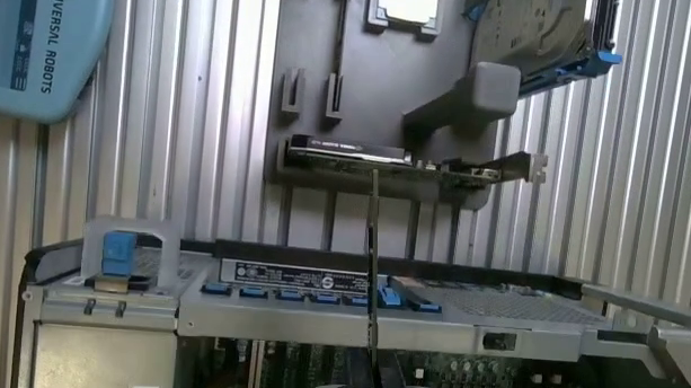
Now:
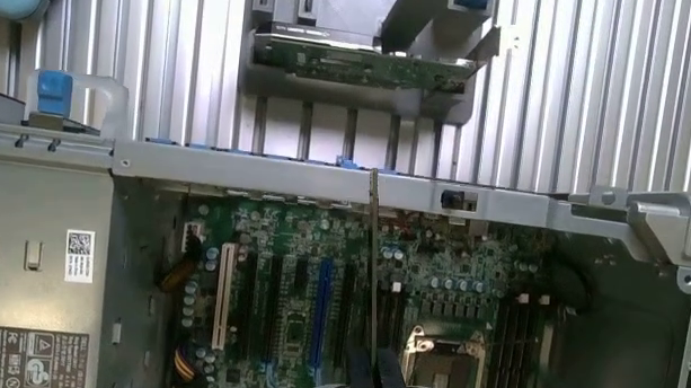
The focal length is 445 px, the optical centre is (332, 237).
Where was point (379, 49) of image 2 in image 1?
[408, 159]
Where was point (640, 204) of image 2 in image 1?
[660, 328]
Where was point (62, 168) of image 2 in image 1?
[128, 329]
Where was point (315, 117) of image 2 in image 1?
[338, 205]
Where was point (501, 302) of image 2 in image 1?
[514, 380]
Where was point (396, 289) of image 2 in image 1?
[418, 375]
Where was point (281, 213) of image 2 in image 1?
hidden
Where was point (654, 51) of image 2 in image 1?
[655, 134]
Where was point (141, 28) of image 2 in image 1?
[168, 122]
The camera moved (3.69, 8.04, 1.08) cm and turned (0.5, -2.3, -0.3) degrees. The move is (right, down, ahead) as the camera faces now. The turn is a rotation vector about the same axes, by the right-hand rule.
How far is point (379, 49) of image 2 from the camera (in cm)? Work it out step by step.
In image 1: (408, 159)
Lens distortion: small
Without the rotation = (408, 159) rotated by (-0.5, 2.3, 0.3) degrees = (427, 163)
Disparity in y = 163 - 49 = 114 px
Pixels from centre = 163 - 237 = -74 px
Depth = (focal length · move down - pixels from centre · move ahead) / disparity = (445 · 8.04 - (-74) · 1.08) / 114 = (3577.8 - (-79.92)) / 114 = 3657.72 / 114 = 32.1 cm
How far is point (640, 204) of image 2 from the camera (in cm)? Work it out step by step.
In image 1: (660, 328)
Lens distortion: small
Without the rotation = (660, 328) rotated by (-0.5, 2.3, 0.3) degrees = (689, 337)
Disparity in y = 337 - 204 = 133 px
Pixels from centre = 337 - 237 = 100 px
Depth = (focal length · move down - pixels from centre · move ahead) / disparity = (445 · 8.04 - 100 · 1.08) / 133 = (3577.8 - 108) / 133 = 3469.8 / 133 = 26.1 cm
